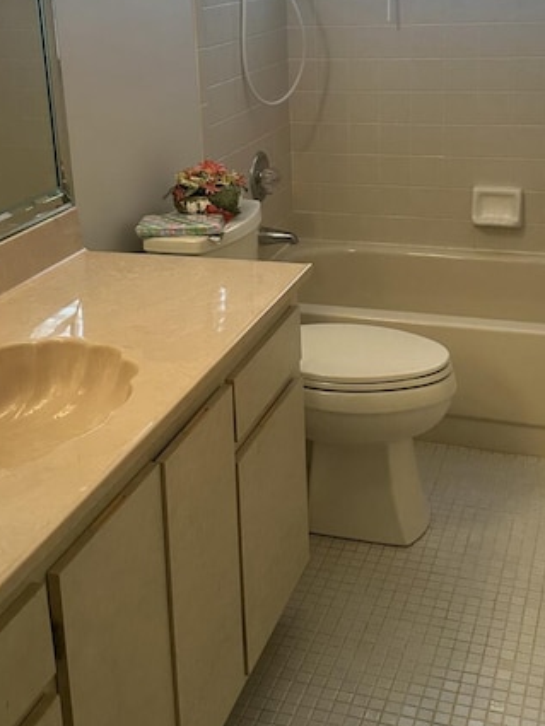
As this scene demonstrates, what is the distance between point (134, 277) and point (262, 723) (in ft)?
2.97

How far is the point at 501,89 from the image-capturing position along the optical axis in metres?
3.29

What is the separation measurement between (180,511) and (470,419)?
1662mm

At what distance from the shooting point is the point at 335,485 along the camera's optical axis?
2621mm

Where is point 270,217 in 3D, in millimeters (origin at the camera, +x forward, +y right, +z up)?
(3530, -6, 513)

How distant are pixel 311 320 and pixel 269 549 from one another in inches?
47.2

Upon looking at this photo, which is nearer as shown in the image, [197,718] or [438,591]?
[197,718]

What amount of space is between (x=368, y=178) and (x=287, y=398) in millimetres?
1754

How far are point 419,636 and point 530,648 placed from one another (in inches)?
9.2

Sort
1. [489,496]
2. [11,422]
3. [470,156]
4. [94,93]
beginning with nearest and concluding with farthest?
[11,422] → [94,93] → [489,496] → [470,156]

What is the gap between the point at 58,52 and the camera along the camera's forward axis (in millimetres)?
2079

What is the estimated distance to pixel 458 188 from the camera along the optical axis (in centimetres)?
347

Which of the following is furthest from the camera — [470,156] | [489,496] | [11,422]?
[470,156]

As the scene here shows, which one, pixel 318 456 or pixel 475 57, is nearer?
pixel 318 456

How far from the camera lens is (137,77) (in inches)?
95.2

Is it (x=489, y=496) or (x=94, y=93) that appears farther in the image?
(x=489, y=496)

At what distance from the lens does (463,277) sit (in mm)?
3515

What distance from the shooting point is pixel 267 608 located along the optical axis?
78.4 inches

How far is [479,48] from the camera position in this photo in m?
3.26

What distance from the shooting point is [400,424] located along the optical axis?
2469mm

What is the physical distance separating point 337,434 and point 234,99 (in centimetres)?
115

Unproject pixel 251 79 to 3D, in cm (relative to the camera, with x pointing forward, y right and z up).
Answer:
(315, -7, 91)

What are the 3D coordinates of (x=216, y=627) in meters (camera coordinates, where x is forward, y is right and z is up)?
(1.73, -0.09, -0.43)
